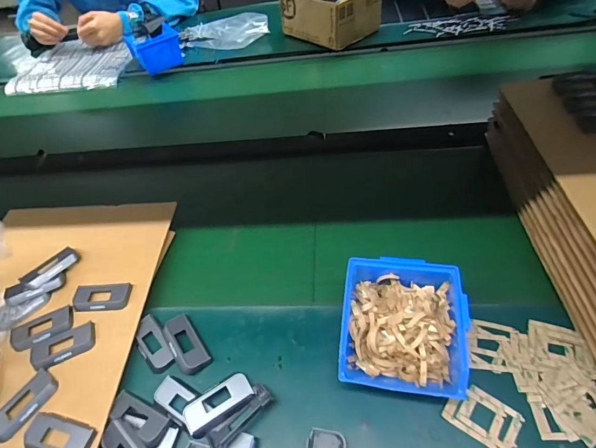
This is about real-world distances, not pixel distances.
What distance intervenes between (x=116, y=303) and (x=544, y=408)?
49.5cm

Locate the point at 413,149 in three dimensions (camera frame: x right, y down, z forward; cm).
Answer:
(20.0, -12.9, 66.4)

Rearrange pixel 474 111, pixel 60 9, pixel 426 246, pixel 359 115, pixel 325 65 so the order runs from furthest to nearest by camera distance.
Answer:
1. pixel 60 9
2. pixel 325 65
3. pixel 359 115
4. pixel 474 111
5. pixel 426 246

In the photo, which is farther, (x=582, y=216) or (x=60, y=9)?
(x=60, y=9)

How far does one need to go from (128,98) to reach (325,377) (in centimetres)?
82.8

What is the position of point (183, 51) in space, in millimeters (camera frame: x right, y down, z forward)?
(-298, -451, 988)

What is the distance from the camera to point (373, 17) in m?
0.896

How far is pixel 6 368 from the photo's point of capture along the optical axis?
1.492 feet

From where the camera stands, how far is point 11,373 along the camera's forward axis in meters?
0.450

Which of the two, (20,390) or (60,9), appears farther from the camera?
(60,9)

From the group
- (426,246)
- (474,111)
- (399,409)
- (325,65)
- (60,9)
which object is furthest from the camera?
(60,9)

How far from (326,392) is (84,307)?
1.076 feet

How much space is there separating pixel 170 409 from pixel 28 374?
18.3 cm

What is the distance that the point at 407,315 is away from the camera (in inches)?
16.52

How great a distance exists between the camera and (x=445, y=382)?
0.392 meters

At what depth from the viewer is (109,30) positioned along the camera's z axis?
1006mm

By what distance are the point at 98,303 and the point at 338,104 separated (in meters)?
0.587

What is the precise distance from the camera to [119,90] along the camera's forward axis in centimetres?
92.5

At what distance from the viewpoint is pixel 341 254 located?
0.543 meters

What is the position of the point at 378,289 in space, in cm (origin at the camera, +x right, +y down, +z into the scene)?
(9.5, 7.6, 45.1)

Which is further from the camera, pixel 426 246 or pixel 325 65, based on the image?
pixel 325 65

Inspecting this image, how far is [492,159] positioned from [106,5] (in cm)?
126.9

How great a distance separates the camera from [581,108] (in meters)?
0.519
